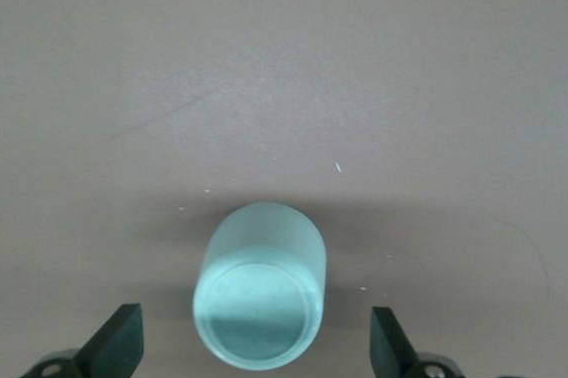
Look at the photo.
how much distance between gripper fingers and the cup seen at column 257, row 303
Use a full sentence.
The gap from the gripper tips to the cup seen at column 257, row 303 is around 0.7 centimetres.
